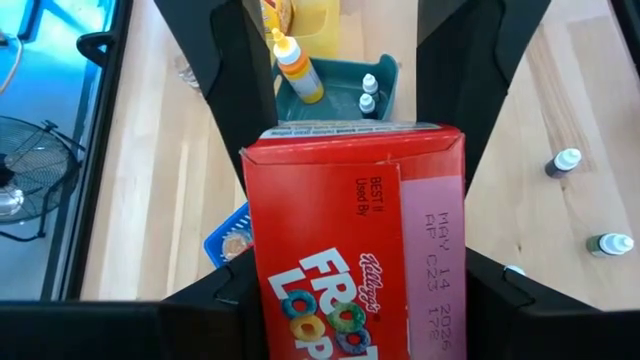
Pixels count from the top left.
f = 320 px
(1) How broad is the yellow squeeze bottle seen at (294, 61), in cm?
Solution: 3.5 centimeters
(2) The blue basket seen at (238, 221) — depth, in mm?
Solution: 363 millimeters
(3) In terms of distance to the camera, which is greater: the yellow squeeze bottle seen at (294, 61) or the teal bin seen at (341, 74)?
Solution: the teal bin
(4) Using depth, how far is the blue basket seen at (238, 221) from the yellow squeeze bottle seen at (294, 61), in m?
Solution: 0.189 meters
